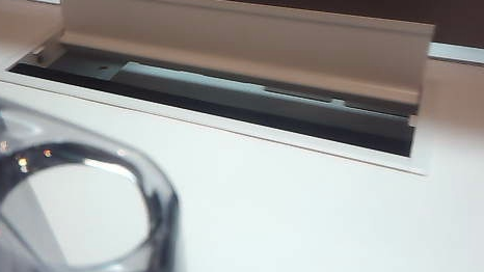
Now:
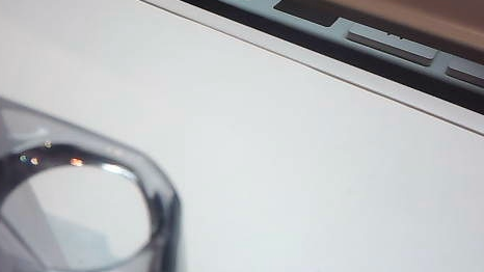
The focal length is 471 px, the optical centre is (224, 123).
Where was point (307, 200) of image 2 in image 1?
[238, 230]
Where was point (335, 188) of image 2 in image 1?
[256, 218]
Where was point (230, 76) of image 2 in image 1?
[171, 150]
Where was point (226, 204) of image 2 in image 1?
[182, 245]
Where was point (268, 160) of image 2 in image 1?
[207, 208]
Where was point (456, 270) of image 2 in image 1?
[339, 256]
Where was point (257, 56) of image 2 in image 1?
[189, 130]
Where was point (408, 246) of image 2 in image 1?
[307, 247]
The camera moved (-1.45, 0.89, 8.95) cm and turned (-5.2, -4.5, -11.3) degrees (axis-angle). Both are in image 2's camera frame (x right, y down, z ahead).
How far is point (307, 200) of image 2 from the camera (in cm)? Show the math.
Match in image 1: (238, 230)
Lens distortion: small
Corrected for the turn = (238, 230) rotated by (5.2, 4.5, 11.3) degrees = (258, 191)
Shift in x = 258 − 307 = -49 px
Pixels from centre = 258 − 224 = 34 px
Depth = (focal length × move right − pixels from centre × move ahead) ÷ shift = (471 × (-1.45) − 34 × 8.95) ÷ (-49) = (-682.95 − 304.3) ÷ (-49) = -987.25 ÷ (-49) = 20.1 cm
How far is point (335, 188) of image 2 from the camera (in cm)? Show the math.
Match in image 1: (256, 218)
Lens distortion: small
Corrected for the turn = (256, 218) rotated by (5.2, 4.5, 11.3) degrees = (277, 183)
Shift in x = 277 − 335 = -58 px
Pixels from centre = 277 − 224 = 53 px
Depth = (focal length × move right − pixels from centre × move ahead) ÷ shift = (471 × (-1.45) − 53 × 8.95) ÷ (-58) = (-682.95 − 474.35) ÷ (-58) = -1157.3 ÷ (-58) = 20.0 cm
